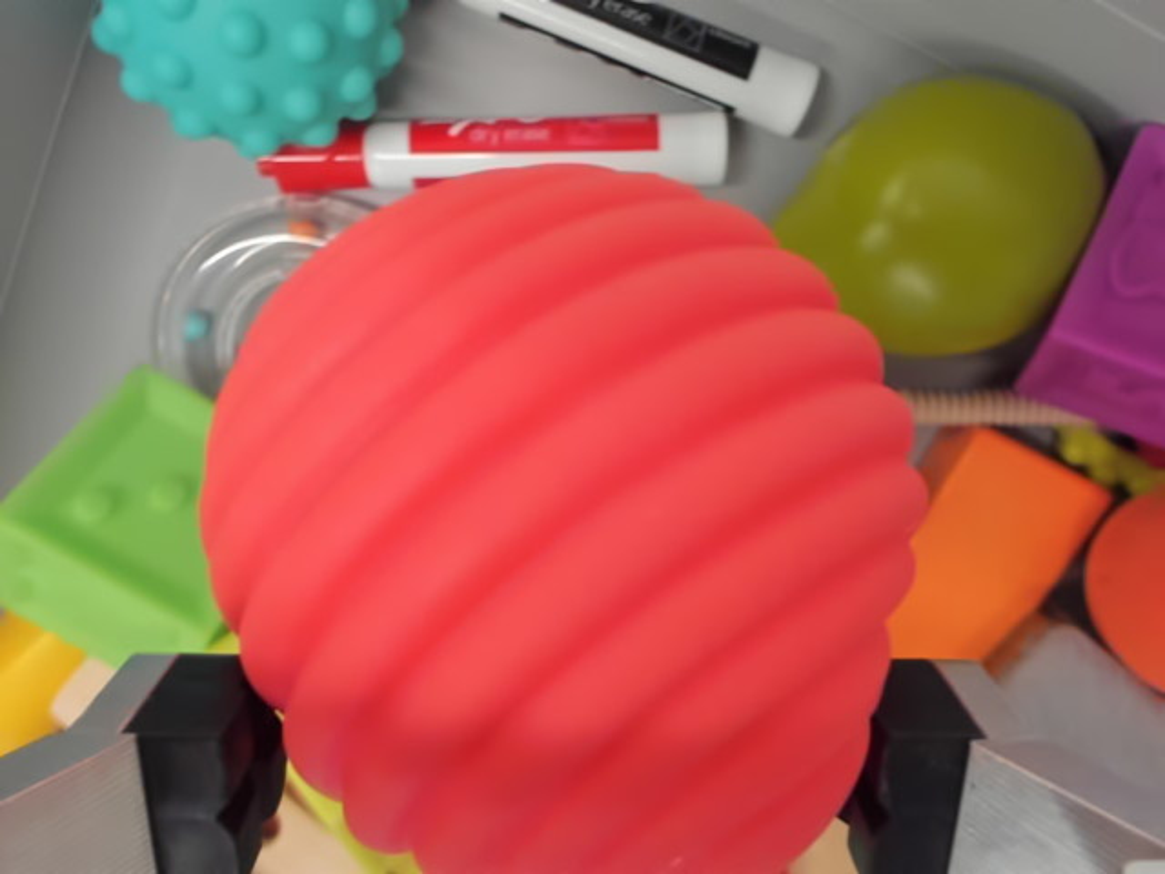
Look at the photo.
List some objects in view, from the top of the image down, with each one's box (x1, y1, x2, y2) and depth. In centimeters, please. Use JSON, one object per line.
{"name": "teal bumpy ball", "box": [93, 0, 408, 157], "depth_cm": 19.6}
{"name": "red dry erase marker", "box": [258, 111, 728, 193], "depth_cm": 23.9}
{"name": "purple toy block", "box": [1018, 126, 1165, 444], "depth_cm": 20.8}
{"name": "green toy block", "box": [0, 368, 222, 666], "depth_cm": 21.1}
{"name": "orange block", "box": [890, 428, 1112, 661], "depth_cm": 26.1}
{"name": "yellow toy block", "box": [0, 614, 84, 756], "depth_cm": 25.6}

